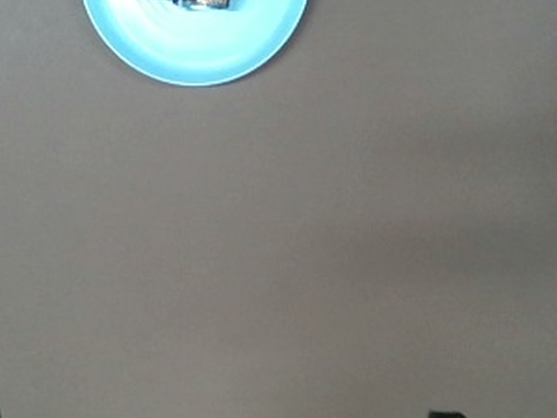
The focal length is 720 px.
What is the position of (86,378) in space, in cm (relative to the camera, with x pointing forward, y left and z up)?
(65.5, 17.5, -15.3)

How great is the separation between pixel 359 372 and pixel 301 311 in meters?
0.077

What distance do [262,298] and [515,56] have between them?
0.962 feet

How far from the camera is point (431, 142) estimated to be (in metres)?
0.602

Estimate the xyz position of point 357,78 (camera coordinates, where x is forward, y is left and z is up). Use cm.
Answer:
(59.2, -6.5, 10.7)

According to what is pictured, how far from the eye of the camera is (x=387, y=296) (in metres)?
0.633

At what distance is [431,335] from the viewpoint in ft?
2.099

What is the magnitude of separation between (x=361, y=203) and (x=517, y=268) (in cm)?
14.6

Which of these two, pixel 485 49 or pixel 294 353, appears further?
pixel 294 353

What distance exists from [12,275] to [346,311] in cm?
29.7

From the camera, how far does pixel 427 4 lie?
1.895 ft

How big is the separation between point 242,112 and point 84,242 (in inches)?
7.06

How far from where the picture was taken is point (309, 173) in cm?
61.0

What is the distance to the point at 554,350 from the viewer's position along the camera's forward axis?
64.1 centimetres

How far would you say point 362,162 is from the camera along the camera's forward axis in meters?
0.607

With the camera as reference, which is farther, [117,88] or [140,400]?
[140,400]

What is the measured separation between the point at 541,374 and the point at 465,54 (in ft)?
0.949

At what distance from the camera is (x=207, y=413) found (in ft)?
2.166

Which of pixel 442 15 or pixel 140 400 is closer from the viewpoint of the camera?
pixel 442 15

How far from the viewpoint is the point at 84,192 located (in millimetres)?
617

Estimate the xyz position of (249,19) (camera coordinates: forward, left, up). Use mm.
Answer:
(575, 23, 153)
